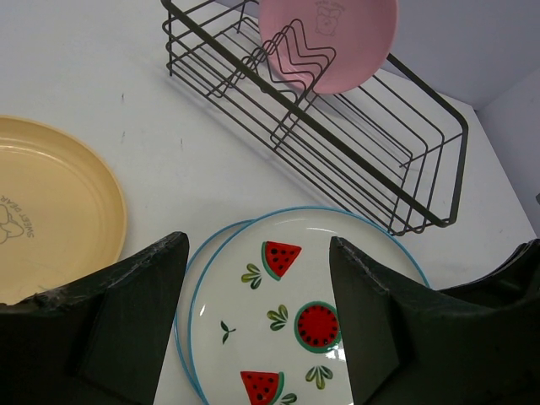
Between the spot at (341, 50) and the spot at (13, 327), the one lying at greater depth is the spot at (341, 50).
The depth of the spot at (398, 176) is 21.7 inches.
Measured point to point, the spot at (341, 50) and the spot at (93, 351) are 20.0 inches apart.
Of the spot at (440, 41) and the spot at (93, 351), the one nearer the lens is the spot at (93, 351).
Of the spot at (134, 51) and the spot at (170, 318), the one sitting further away is the spot at (134, 51).
The distance separating the spot at (170, 318) and the spot at (440, 41) is roughly 30.5 inches.
